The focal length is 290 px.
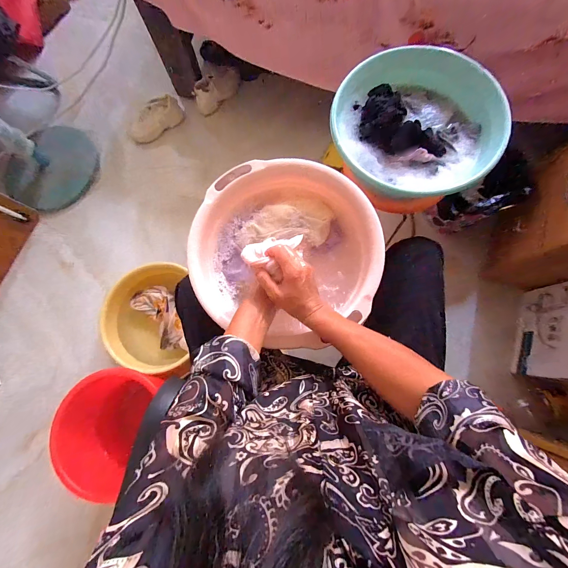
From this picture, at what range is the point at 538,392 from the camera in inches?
37.84

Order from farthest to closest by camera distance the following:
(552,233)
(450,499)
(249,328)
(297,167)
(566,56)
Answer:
(552,233) > (566,56) > (297,167) > (249,328) > (450,499)

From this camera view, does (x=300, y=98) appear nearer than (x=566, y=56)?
No

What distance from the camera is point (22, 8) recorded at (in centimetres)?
133.1

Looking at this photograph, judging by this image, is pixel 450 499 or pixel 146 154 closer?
pixel 450 499

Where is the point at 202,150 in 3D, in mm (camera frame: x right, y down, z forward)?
(-370, -605, 1313)

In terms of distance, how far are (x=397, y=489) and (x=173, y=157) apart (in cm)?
143.5

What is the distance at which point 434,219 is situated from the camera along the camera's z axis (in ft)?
3.500

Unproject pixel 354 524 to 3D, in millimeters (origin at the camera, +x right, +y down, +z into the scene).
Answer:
(50, 172, 208)

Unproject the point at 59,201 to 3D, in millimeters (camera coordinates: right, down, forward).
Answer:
(-955, -352, 1234)

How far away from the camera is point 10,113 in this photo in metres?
1.275

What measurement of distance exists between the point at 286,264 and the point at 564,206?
34.65 inches

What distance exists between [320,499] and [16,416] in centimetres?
132.7

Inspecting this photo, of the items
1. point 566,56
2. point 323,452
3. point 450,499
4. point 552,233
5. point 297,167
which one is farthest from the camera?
point 552,233

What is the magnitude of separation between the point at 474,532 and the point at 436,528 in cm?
2.3

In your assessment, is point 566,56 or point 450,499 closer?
point 450,499

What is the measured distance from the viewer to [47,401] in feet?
3.502

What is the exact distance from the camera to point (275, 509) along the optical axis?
0.207m

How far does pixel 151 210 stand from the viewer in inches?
50.02

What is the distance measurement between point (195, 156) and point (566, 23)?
4.071ft

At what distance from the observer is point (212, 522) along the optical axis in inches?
7.95

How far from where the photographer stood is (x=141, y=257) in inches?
47.50

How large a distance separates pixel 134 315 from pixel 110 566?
94.4 cm
